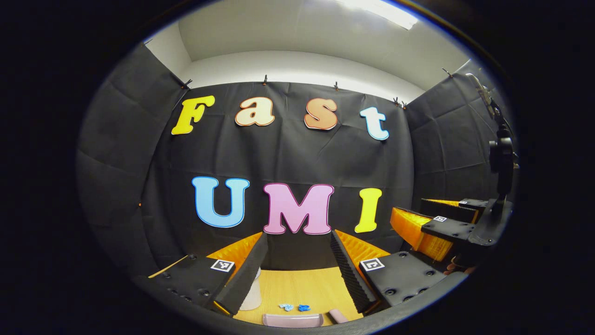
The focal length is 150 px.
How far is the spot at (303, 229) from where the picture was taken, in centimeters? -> Depth: 67.5 centimeters.
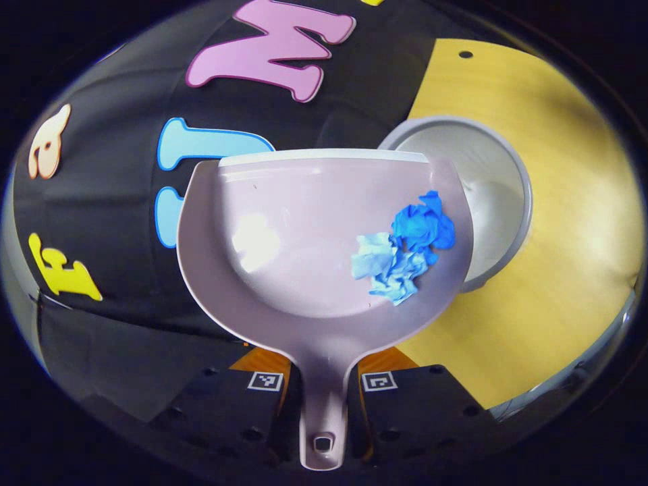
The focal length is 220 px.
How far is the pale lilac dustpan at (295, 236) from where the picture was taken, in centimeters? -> Depth: 14.4 centimeters.
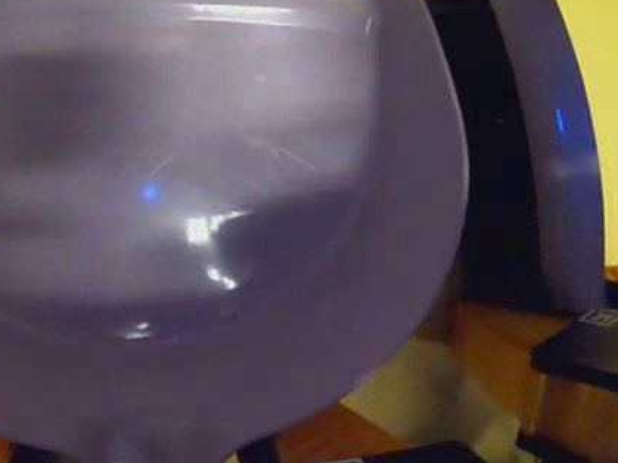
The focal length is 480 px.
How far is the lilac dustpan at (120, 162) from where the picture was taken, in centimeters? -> Depth: 13.9 centimeters.
